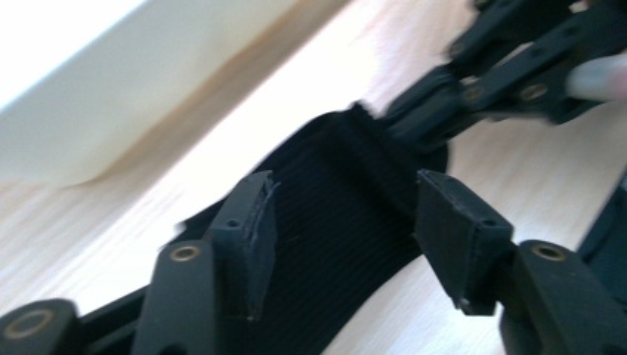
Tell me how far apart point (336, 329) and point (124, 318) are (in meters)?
0.113

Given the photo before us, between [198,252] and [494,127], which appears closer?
[198,252]

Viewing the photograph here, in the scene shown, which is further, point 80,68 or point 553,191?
point 553,191

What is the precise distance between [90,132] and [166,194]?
0.046 metres

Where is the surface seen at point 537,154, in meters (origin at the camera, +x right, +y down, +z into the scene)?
(0.134, -0.014, 0.191)

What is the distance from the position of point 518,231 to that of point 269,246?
0.155 metres

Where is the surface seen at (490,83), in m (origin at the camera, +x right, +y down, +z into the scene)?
(0.066, -0.035, 0.119)

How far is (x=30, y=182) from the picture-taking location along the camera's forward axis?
162mm

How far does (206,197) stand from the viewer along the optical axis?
169 millimetres

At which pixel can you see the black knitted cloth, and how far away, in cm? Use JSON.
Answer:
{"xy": [348, 193], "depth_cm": 16.3}

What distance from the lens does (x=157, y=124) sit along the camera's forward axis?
17.4 cm

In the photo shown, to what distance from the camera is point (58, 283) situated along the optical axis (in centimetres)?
15.4

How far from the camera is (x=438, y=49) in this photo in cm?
20.3

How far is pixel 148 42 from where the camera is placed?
122 mm

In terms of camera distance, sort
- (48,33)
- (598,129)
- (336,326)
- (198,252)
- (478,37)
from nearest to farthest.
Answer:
1. (198,252)
2. (478,37)
3. (336,326)
4. (48,33)
5. (598,129)

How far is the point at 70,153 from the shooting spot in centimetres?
13.5

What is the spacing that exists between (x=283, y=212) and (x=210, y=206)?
4.0 cm

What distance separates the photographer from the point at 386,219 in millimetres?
163
